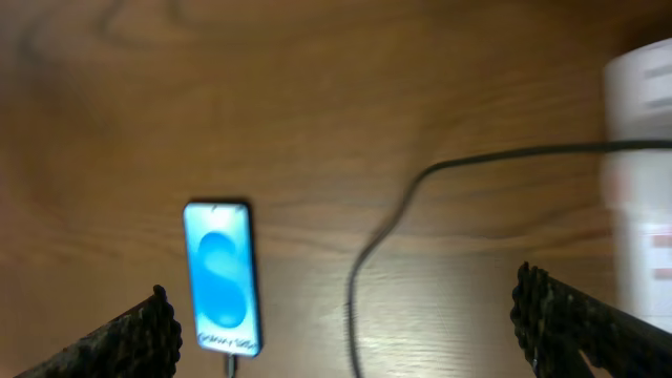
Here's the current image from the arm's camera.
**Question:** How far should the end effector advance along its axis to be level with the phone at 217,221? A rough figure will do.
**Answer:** 21 cm.

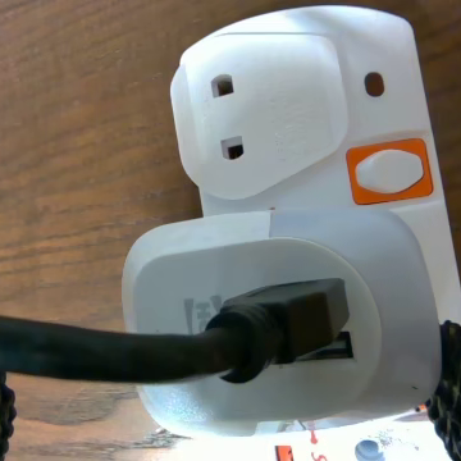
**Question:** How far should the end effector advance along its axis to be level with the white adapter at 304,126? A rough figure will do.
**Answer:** 4 cm.

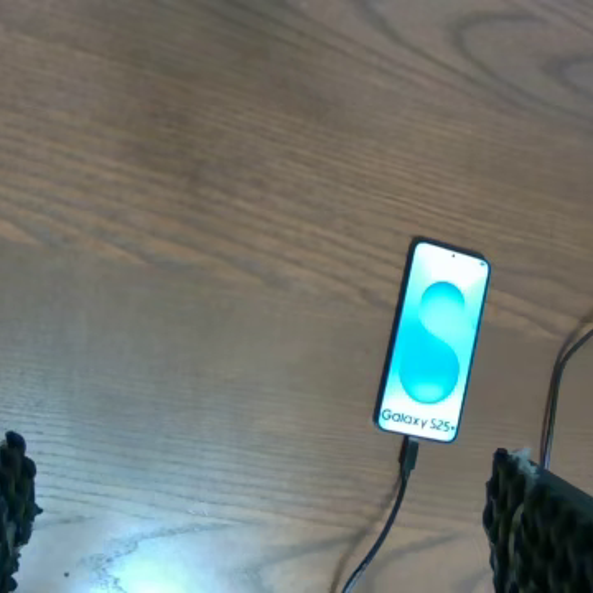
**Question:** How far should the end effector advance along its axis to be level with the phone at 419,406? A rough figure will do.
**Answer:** 28 cm.

